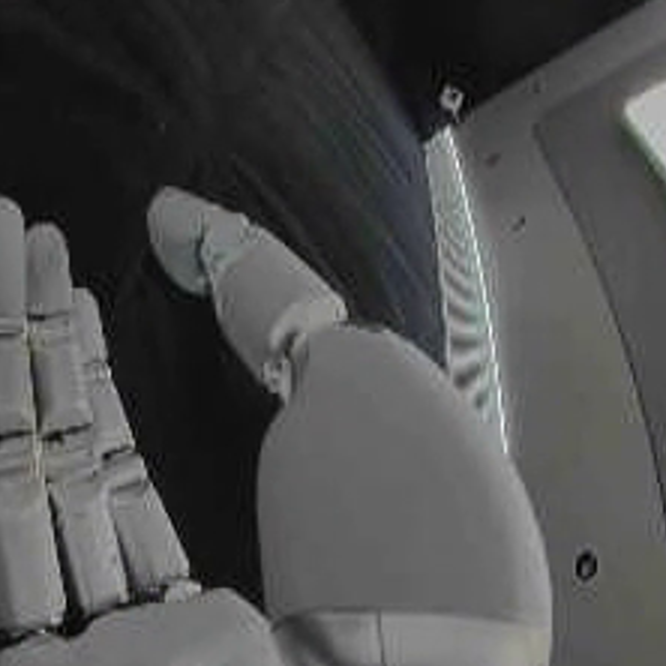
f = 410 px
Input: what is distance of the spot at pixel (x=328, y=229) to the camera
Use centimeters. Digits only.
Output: 146.6
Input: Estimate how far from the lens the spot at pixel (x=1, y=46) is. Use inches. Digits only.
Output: 20.0
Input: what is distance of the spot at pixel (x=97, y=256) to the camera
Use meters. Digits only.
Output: 0.624
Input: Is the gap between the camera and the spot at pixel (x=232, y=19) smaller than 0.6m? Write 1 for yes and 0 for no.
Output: 0
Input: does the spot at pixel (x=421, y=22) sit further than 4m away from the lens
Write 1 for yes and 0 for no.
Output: 0
